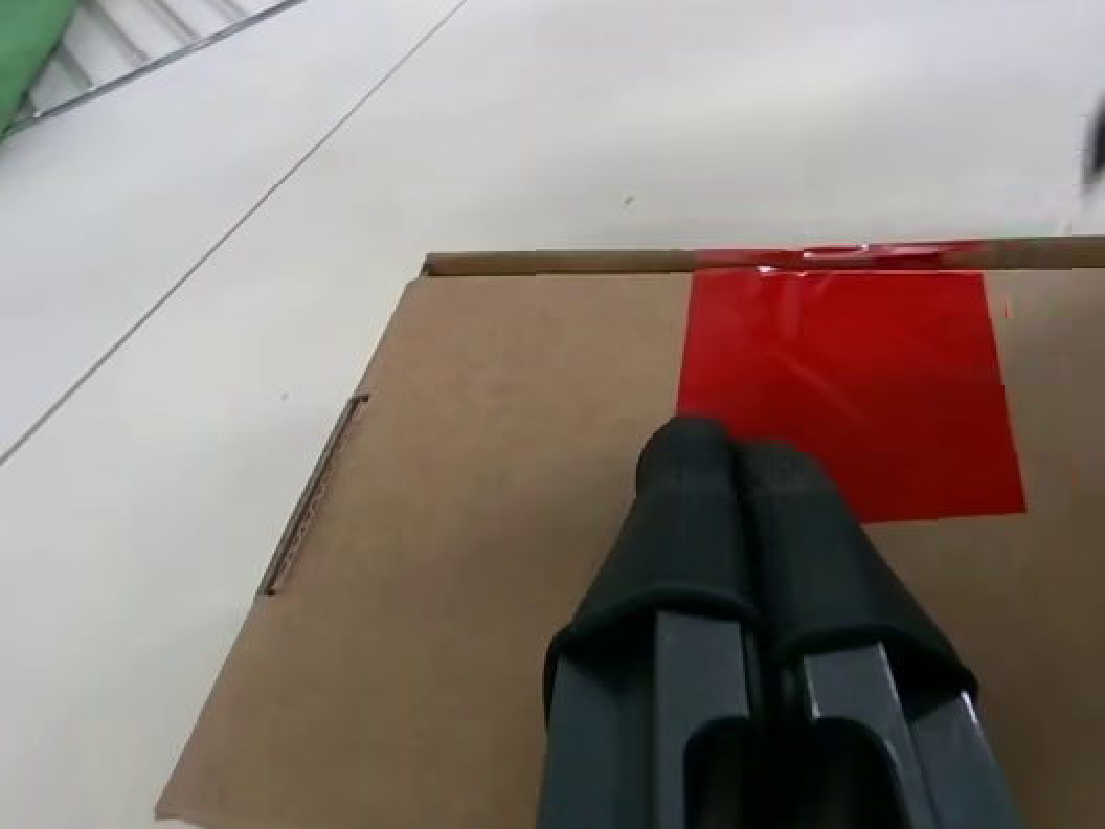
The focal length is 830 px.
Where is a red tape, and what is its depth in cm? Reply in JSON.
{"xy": [859, 388], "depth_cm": 11.6}
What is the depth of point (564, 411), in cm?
12.0
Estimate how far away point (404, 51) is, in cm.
37.2
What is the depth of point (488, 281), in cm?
13.9
